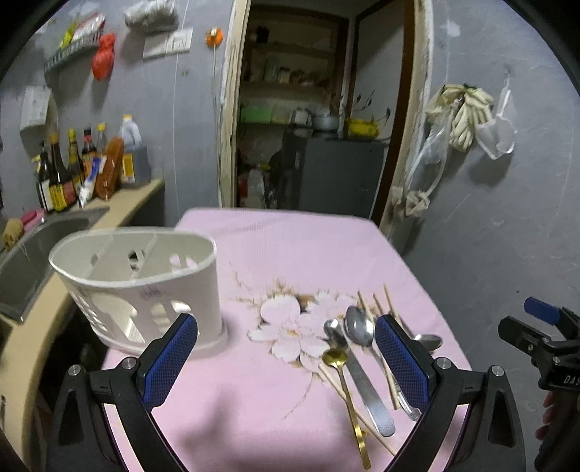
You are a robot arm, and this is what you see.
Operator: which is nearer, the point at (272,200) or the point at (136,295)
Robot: the point at (136,295)
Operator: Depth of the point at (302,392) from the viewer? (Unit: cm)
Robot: about 19.4 centimetres
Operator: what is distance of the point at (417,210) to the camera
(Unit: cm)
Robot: about 72.7 centimetres
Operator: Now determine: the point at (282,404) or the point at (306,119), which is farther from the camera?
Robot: the point at (306,119)
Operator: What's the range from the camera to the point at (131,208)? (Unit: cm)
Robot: about 47.6 centimetres
